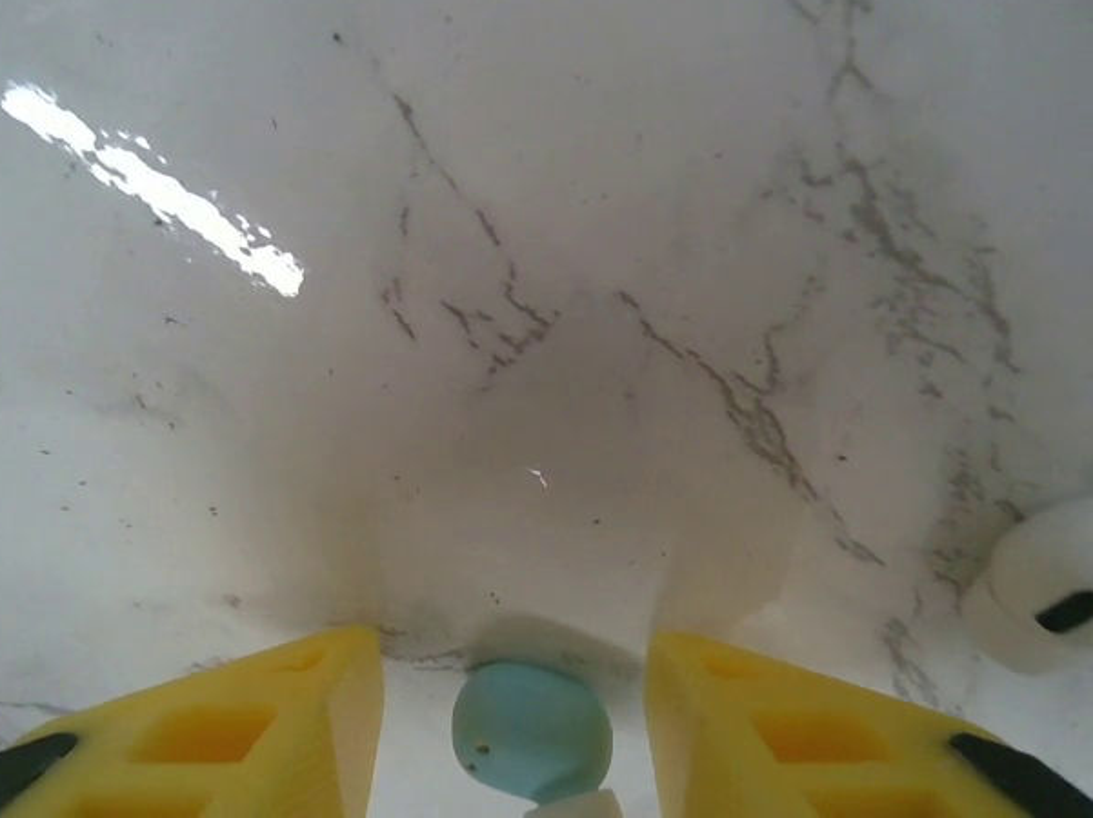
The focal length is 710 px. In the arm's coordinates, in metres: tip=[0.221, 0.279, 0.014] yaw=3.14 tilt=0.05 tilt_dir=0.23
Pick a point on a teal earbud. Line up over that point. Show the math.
Teal earbud: pixel (531, 733)
Spot straight below the gripper: (521, 651)
Offset right in the picture ≈ 0.001 m
Offset up in the picture ≈ -0.006 m
Picture right, in the arm's axes = (cos(yaw), sin(yaw)) = (cos(3.14), sin(3.14)) = (-1.000, 0.002)
Picture up, in the arm's axes = (-sin(yaw), cos(yaw)) = (-0.002, -1.000)
Move = offset right × picture right + offset up × picture up = 0.001 × (-1.000, 0.002) + (-0.006) × (-0.002, -1.000) = (-0.001, 0.006) m
New position = tip + move = (0.221, 0.279) + (-0.001, 0.006) = (0.220, 0.285) m
Distance to move = √((-0.001)² + 0.006²) = 0.006 m
Lined up already (within 0.02 m)? 0.006 < 0.02, so yes
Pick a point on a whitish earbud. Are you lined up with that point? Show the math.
Whitish earbud: pixel (1039, 582)
Spot straight below the gripper: (521, 651)
Offset right in the picture ≈ 0.054 m
Offset up in the picture ≈ 0.022 m
Picture right, in the arm's axes = (cos(yaw), sin(yaw)) = (cos(3.14), sin(3.14)) = (-1.000, 0.002)
Picture up, in the arm's axes = (-sin(yaw), cos(yaw)) = (-0.002, -1.000)
Move = offset right × picture right + offset up × picture up = 0.054 × (-1.000, 0.002) + 0.022 × (-0.002, -1.000) = (-0.054, -0.022) m
New position = tip + move = (0.221, 0.279) + (-0.054, -0.022) = (0.167, 0.257) m
Distance to move = √((-0.054)² + (-0.022)²) = 0.058 m
Lined up (within 0.02 m)? 0.058 ≥ 0.02, so no
